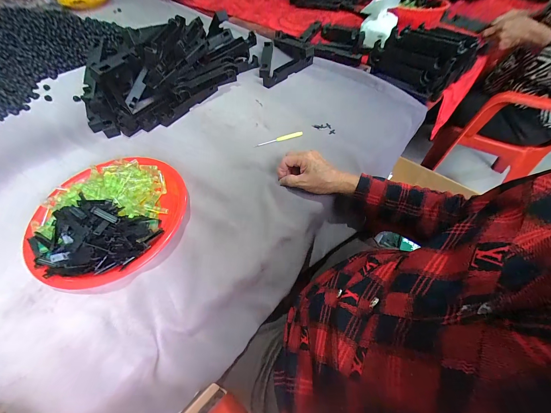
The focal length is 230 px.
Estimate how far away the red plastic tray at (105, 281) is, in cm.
40.6
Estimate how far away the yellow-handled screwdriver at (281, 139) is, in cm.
53.2
